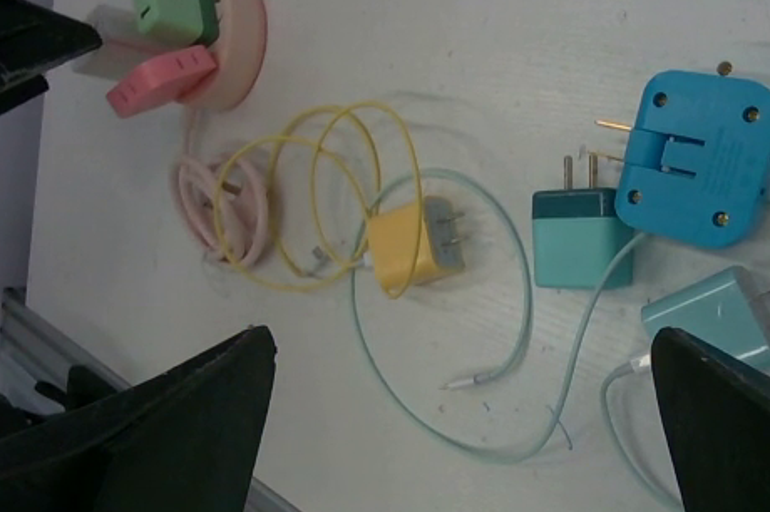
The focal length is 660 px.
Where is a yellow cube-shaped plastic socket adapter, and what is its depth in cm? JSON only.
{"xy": [390, 231], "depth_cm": 35.0}
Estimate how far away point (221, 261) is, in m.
0.49
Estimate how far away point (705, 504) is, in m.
0.12
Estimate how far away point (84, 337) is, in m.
0.64
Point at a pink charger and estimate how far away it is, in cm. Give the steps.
Pixel: (174, 72)
Edges: (111, 105), (210, 55)
Span in the image = √((210 - 111)² + (105 - 55)²) = 111 px
True span ≈ 7.2 cm
Distance = focal length × true span / span in the image = 660 × 7.2 / 111 = 42.8 cm
